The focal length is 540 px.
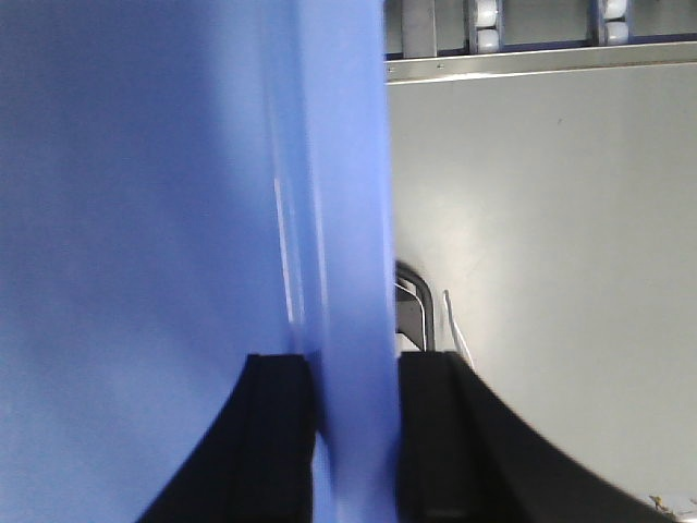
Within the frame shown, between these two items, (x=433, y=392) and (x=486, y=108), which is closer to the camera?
(x=433, y=392)

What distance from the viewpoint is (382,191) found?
0.10 metres

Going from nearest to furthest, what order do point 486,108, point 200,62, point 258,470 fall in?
point 258,470 → point 200,62 → point 486,108

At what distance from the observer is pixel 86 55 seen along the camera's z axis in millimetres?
160

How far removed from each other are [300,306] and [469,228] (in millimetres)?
852

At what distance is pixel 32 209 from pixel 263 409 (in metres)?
0.12

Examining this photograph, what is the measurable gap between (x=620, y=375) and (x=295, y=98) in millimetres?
1004

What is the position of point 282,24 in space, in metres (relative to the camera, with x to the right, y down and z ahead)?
(-0.018, -0.059, 0.147)

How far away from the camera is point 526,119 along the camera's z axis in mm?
935

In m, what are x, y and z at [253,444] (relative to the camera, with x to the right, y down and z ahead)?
(-0.015, 0.031, 0.084)

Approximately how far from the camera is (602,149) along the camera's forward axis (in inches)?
36.76

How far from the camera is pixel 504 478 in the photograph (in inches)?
2.77

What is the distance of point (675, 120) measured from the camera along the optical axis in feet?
3.09

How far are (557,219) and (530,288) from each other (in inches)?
5.13

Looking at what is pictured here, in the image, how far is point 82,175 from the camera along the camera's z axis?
0.546 ft

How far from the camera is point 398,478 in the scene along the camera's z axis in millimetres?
100

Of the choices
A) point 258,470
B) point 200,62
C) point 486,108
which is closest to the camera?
point 258,470

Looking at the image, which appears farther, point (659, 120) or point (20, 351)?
point (659, 120)

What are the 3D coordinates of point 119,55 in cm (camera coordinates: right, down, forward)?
(-6.7, -5.5, 16.0)

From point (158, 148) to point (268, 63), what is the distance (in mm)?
42

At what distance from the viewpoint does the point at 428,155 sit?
0.98 metres

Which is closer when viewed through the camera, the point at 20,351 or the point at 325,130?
the point at 325,130

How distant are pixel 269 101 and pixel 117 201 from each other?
0.186ft
